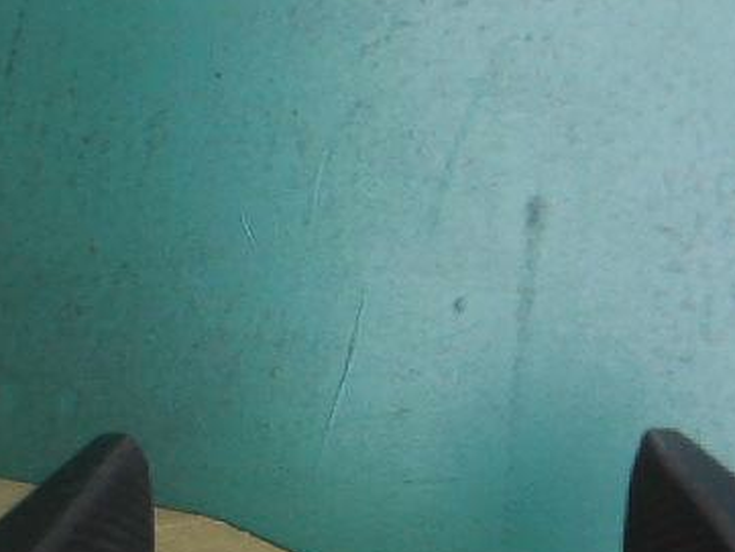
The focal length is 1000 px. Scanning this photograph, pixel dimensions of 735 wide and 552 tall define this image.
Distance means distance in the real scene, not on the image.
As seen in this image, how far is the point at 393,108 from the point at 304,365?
0.295ft

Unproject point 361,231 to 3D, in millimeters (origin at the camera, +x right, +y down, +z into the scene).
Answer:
(-2, -15, 329)

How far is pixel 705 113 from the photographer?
31.3cm

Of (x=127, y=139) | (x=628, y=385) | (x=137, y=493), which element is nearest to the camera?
(x=137, y=493)

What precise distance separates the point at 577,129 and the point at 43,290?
0.617 ft

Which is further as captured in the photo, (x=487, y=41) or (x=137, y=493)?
(x=487, y=41)

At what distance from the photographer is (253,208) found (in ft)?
1.11

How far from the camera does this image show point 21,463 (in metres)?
0.34

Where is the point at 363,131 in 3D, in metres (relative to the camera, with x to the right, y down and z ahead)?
(-0.001, -0.048, 0.334)

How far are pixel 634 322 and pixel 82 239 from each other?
7.34 inches

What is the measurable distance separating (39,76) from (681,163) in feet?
0.73

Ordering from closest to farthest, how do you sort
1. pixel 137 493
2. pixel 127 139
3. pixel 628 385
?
pixel 137 493, pixel 628 385, pixel 127 139

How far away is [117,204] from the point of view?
13.70 inches

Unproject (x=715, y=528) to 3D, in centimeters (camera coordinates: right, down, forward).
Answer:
(3.2, 2.3, 9.5)

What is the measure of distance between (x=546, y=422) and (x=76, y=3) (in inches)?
8.73

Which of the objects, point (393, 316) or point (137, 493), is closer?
point (137, 493)

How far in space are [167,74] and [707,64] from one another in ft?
0.59

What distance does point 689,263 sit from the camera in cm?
30.7

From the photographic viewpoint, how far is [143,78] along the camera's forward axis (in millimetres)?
353

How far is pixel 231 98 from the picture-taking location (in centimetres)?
34.6

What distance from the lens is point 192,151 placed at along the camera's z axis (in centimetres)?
34.6

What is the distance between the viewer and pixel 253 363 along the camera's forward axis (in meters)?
0.33

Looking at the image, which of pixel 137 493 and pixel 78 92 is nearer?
pixel 137 493
